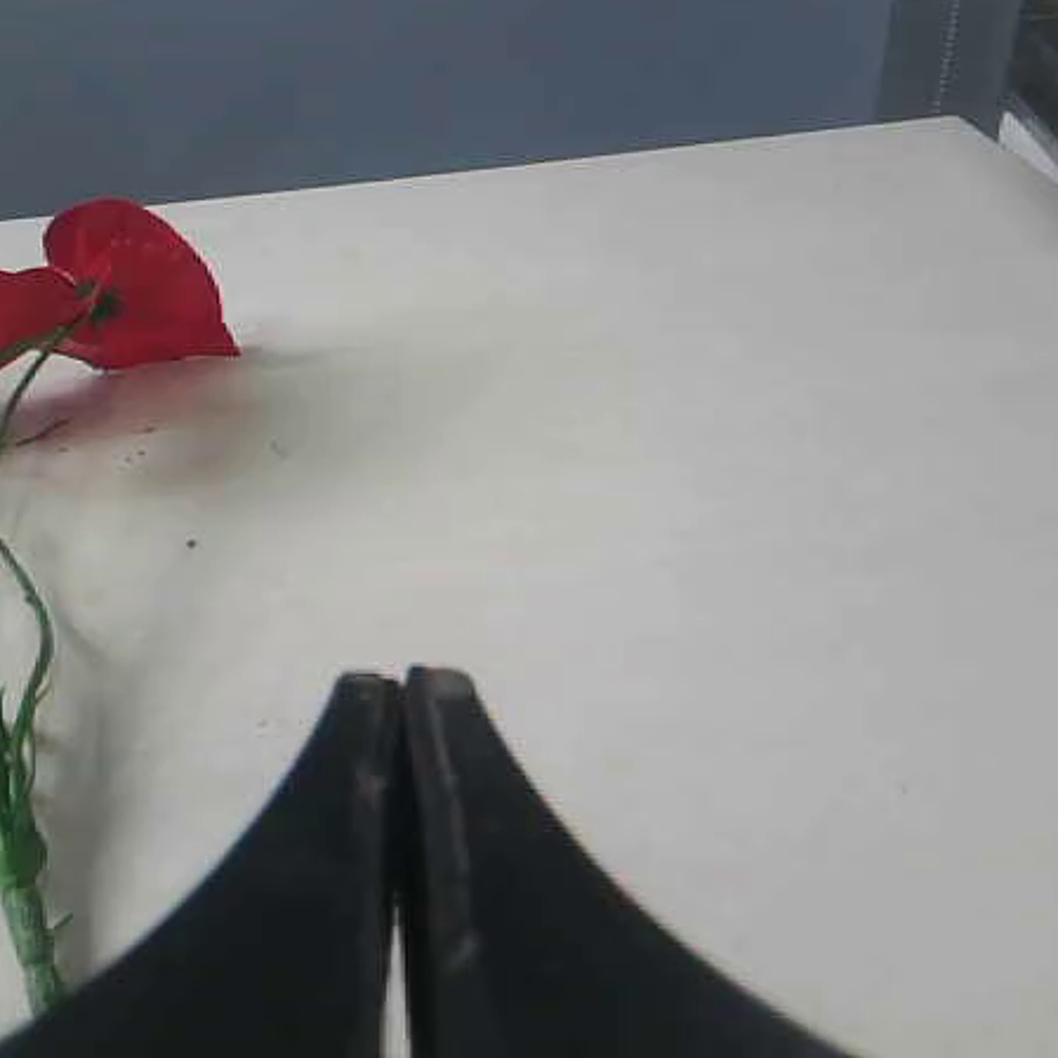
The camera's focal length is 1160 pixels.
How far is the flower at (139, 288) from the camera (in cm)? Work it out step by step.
Real span ≈ 7.6 cm
Edges: (129, 200), (148, 361)
Span in pixels = √((148 − 129)² + (361 − 200)²) = 162 px
Distance from the camera = focal length × real span / span in pixels = 1160 × 7.6 / 162 = 54.4 cm
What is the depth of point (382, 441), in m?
0.493
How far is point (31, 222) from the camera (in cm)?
71.4
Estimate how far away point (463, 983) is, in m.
0.066
